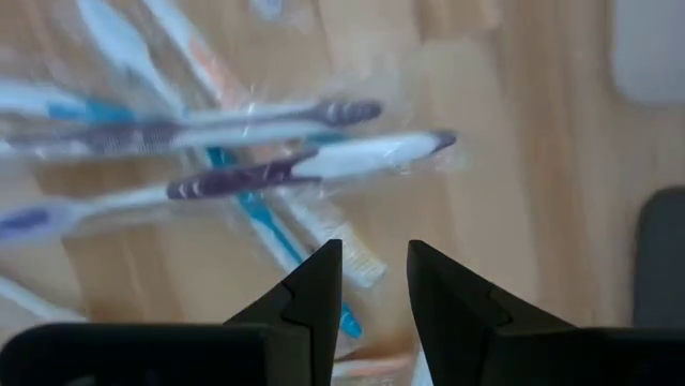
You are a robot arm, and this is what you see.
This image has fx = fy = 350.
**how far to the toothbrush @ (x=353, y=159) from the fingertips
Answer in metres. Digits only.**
0.051

